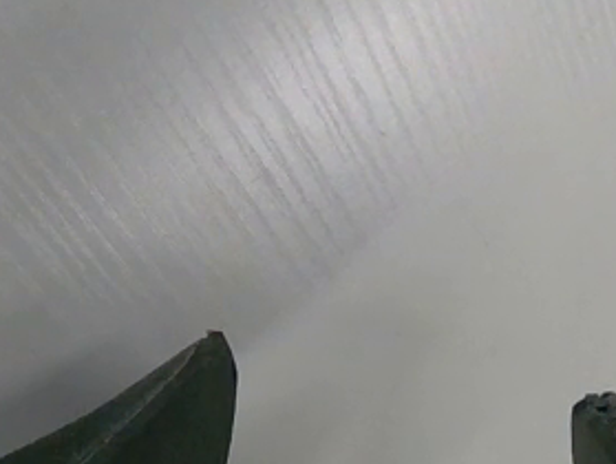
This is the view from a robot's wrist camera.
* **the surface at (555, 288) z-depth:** 0.229 metres
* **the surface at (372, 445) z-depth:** 0.207 metres
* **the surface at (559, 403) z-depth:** 0.237 metres
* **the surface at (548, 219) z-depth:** 0.223 metres
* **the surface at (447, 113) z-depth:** 0.202 metres
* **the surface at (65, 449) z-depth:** 0.114 metres
